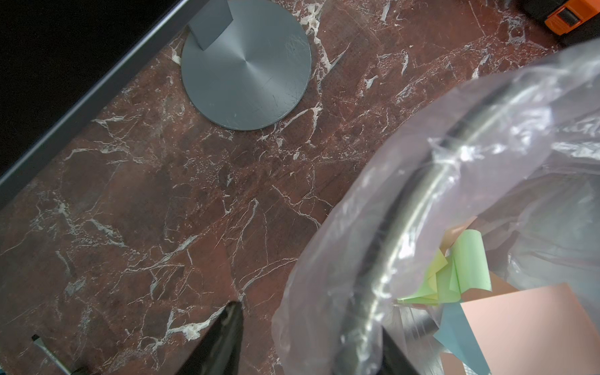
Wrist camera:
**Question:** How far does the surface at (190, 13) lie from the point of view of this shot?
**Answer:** Somewhere near 6.5 inches.

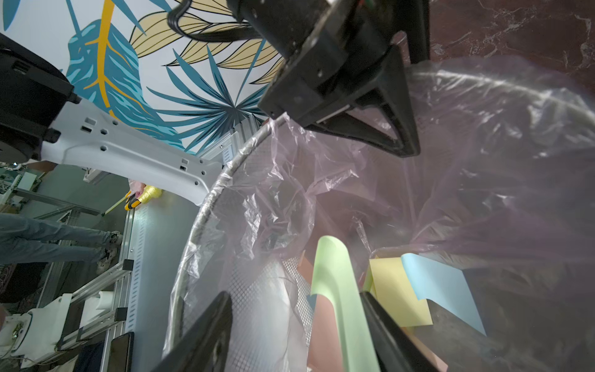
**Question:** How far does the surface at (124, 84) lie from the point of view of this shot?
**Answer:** Somewhere near 19.4 inches.

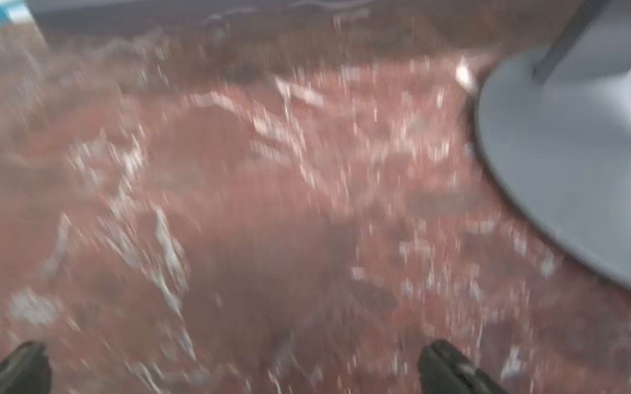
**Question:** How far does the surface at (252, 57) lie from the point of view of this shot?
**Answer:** Somewhere near 13.1 inches.

